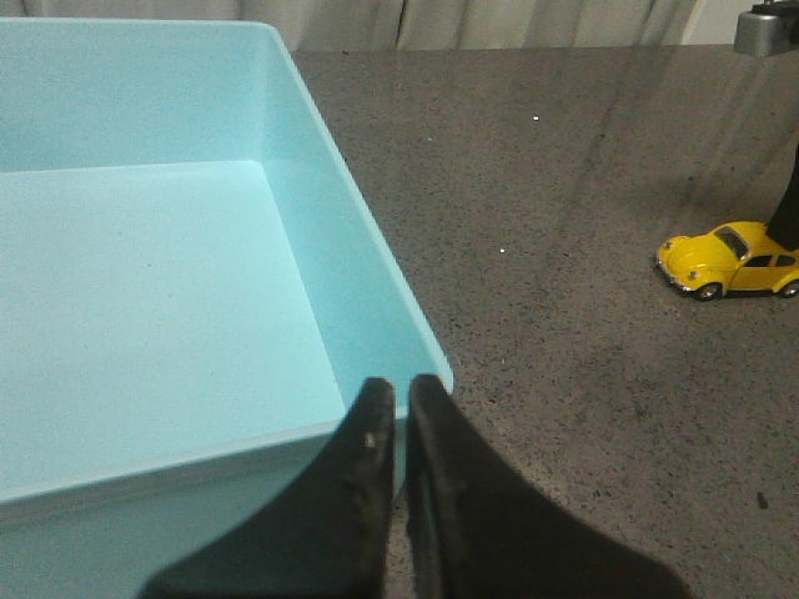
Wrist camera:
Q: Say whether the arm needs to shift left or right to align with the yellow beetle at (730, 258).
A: right
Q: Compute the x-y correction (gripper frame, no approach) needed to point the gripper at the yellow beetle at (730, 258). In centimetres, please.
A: right: 22.3 / down: 6.2
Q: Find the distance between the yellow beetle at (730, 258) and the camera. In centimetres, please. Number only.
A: 41.1
